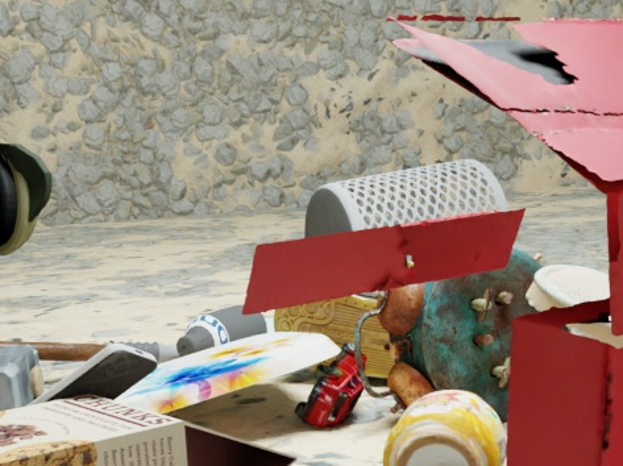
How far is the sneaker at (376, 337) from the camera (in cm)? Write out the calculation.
Opposite edges: (274, 324), (541, 256)
Physical size across the view ≈ 22.6 cm
Size in the image = sqrt((541 - 274)^2 + (324 - 256)^2) = 276 px
Focal length ≈ 1210 px
Distance from the camera = focal length * physical size / size in the image = 1210 * 22.6 / 276 = 99.1 cm
